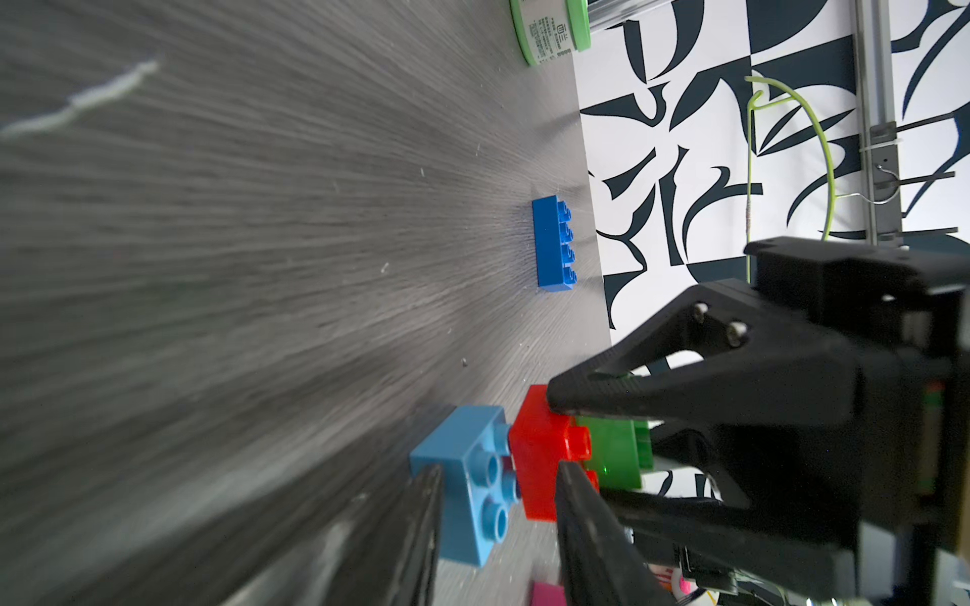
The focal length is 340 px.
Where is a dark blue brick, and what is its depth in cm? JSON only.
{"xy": [551, 245], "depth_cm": 24.2}
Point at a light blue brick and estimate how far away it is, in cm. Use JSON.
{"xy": [466, 471], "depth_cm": 9.2}
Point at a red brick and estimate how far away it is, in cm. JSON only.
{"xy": [541, 451], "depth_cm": 10.1}
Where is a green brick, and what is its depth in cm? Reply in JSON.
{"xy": [614, 456], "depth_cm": 10.8}
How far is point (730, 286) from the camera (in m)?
0.125
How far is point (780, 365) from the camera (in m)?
0.081
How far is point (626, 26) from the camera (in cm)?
61.9
